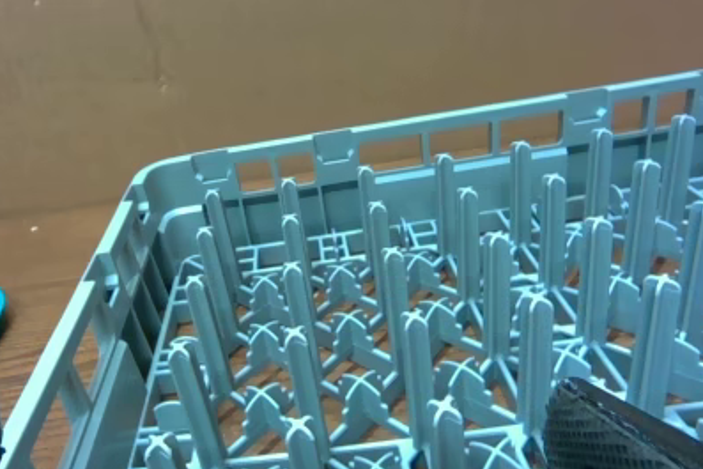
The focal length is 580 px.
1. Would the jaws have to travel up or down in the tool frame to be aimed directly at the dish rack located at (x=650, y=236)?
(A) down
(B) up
(A) down
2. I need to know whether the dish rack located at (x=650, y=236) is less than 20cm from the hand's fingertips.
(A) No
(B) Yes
(A) No
